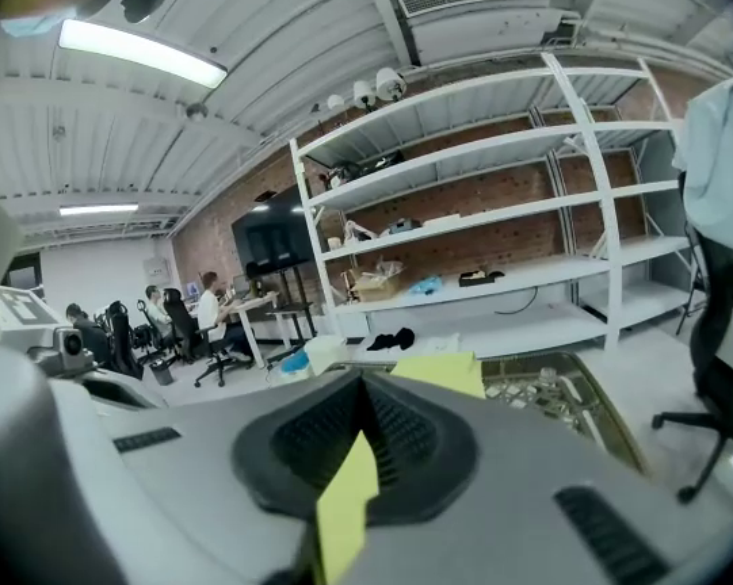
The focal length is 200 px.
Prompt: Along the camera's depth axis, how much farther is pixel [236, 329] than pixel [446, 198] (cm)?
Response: Approximately 46 cm

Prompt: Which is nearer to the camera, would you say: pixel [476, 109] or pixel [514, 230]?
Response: Pixel [476, 109]

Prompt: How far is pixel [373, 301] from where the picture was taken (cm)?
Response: Approximately 146 cm

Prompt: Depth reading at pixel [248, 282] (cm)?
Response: Approximately 227 cm

